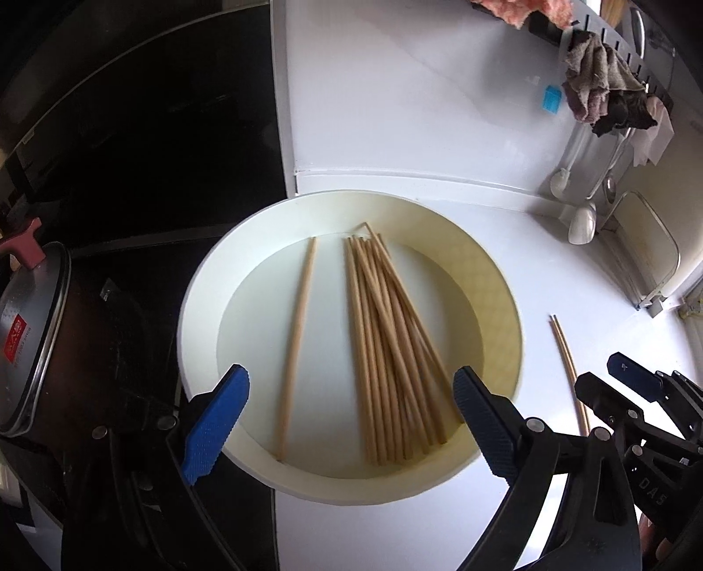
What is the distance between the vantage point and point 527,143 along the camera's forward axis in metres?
0.322

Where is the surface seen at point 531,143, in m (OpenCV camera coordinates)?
(0.300, -0.252, 0.321)

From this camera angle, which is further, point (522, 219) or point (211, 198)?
point (522, 219)

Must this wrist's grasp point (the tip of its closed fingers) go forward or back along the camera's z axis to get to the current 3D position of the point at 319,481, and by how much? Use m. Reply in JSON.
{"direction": "forward", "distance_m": 0.029}

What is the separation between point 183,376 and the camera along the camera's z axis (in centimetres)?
15.8

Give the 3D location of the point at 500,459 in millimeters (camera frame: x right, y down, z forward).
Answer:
(47, 52, 64)

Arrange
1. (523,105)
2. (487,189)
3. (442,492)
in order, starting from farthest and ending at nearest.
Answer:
(487,189)
(523,105)
(442,492)

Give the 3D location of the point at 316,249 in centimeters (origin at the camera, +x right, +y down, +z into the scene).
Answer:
(-3.9, -5.3, 30.3)

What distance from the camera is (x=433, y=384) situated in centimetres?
21.9

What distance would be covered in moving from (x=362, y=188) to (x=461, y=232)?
0.200m

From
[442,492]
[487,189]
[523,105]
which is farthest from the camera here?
[487,189]

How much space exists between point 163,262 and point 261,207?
0.169 metres

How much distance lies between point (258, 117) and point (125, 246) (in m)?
0.327

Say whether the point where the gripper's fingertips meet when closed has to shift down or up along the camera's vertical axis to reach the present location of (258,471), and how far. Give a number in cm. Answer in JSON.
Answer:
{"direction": "down", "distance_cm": 7.3}

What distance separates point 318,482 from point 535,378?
0.259m

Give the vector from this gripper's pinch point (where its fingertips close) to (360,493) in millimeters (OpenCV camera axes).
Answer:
(6, 90, 6)

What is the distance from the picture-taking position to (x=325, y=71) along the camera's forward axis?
0.817ft

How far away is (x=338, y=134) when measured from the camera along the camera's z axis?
0.329 metres

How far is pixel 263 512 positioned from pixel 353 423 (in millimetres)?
120

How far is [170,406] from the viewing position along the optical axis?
0.688 feet

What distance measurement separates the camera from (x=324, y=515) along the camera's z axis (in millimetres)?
174

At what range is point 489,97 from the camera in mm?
267

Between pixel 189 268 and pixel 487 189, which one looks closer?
pixel 189 268

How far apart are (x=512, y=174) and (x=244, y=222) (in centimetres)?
43.5

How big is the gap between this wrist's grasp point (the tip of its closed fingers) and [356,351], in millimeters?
110

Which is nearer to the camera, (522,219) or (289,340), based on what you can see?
(289,340)

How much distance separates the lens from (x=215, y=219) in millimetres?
334
